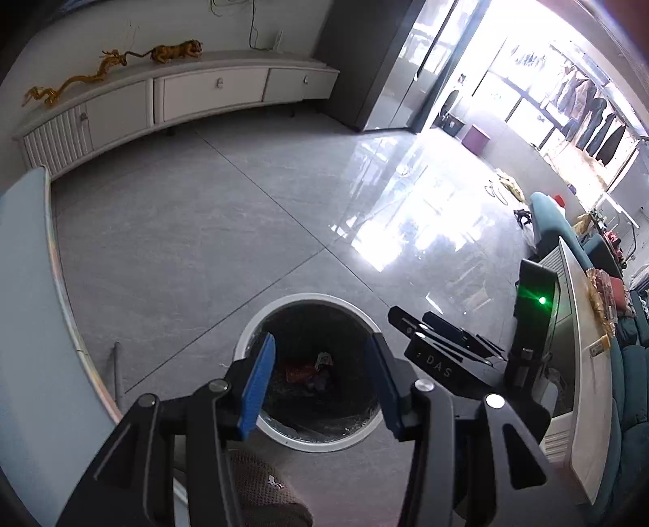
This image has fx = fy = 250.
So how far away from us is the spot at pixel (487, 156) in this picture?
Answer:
269.0 centimetres
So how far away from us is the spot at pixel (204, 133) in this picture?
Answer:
102.2 centimetres
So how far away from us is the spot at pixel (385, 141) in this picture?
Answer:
161.8 centimetres
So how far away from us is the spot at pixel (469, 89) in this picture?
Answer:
229.2 centimetres
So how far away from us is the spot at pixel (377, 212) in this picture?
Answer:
106.5 centimetres
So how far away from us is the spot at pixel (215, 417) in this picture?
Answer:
6.1 centimetres
